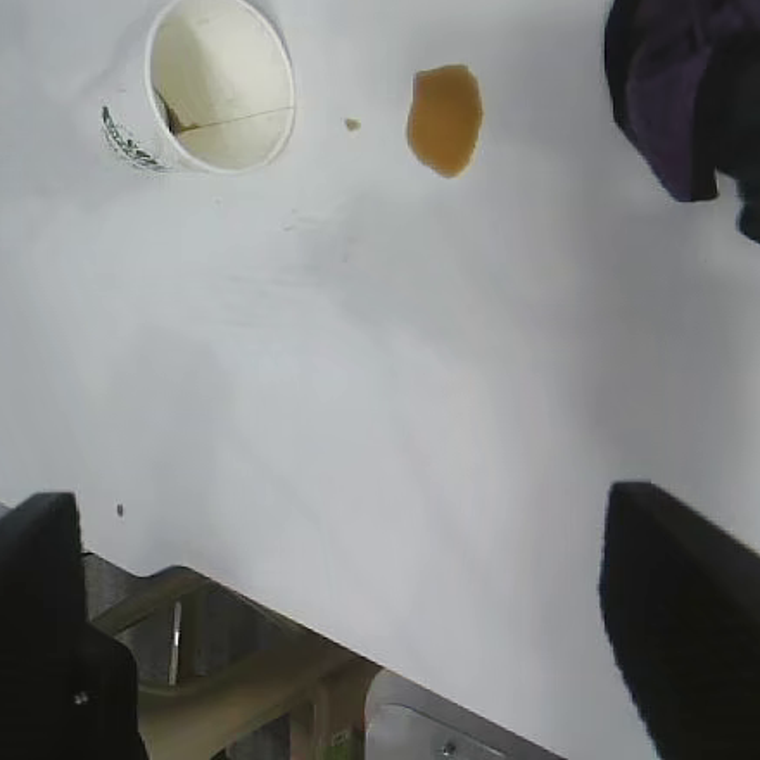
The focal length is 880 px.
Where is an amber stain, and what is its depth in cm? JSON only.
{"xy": [444, 120], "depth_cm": 39.1}
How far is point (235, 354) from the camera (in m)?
0.49
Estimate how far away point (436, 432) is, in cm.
40.0
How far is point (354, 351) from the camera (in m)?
0.43
